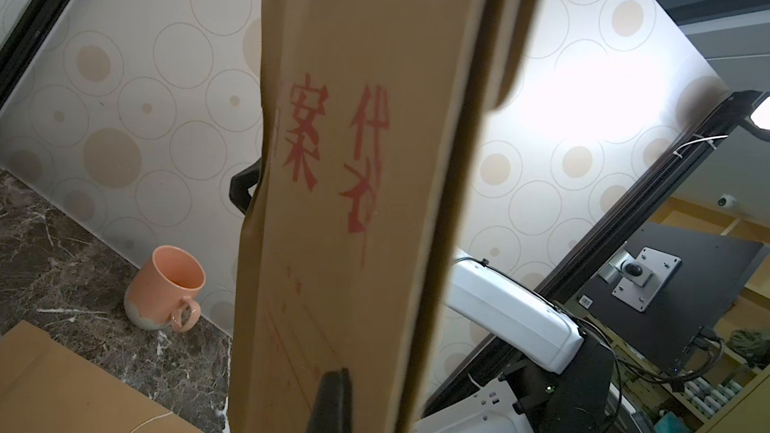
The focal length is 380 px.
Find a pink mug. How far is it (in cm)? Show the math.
Pixel: (166, 289)
Endpoints: (129, 284), (200, 292)
Span in pixels = √((200 - 129)² + (292 - 284)²) = 71 px
True span ≈ 10.7 cm
Distance from the camera = focal length · true span / span in pixels = 380 · 10.7 / 71 = 57.3 cm
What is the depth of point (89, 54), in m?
0.658
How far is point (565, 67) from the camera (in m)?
0.691
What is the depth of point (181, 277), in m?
0.609
